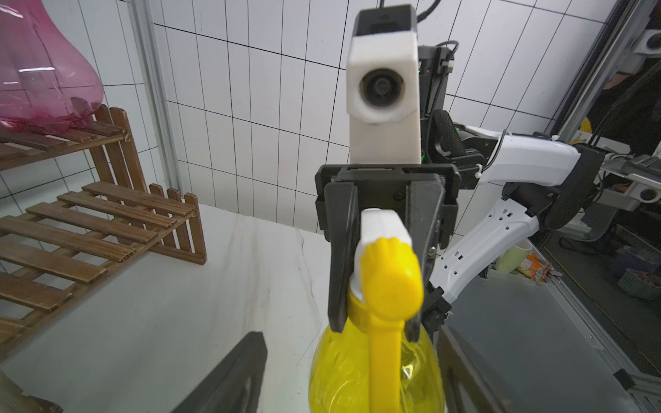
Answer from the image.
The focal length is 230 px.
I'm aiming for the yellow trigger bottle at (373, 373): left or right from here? right
